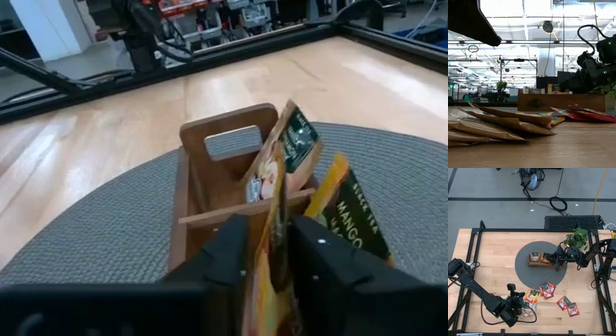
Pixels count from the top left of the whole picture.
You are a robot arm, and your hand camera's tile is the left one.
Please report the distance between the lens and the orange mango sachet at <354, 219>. Approximately 11.4 cm
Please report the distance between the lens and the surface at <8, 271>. Approximately 23.2 cm
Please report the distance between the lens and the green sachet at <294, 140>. Approximately 16.5 cm
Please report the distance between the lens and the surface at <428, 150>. Approximately 23.0 cm
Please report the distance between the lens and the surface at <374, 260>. Approximately 6.8 cm
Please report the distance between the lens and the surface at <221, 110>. Approximately 39.3 cm
